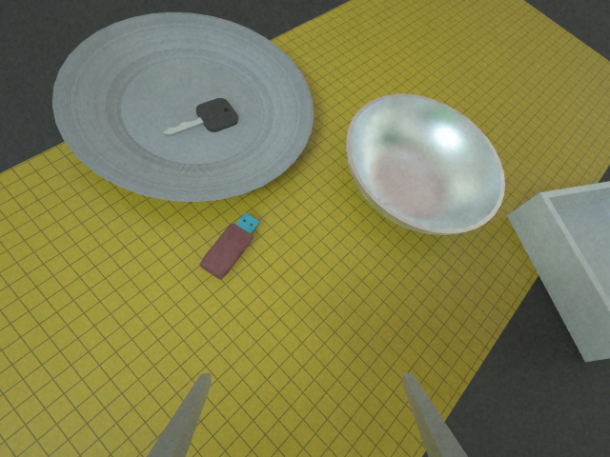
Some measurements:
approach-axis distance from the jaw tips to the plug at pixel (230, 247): 115 mm
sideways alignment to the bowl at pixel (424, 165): Right by 98 mm
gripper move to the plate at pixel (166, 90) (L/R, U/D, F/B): Left by 108 mm, up by 120 mm, forward by 191 mm
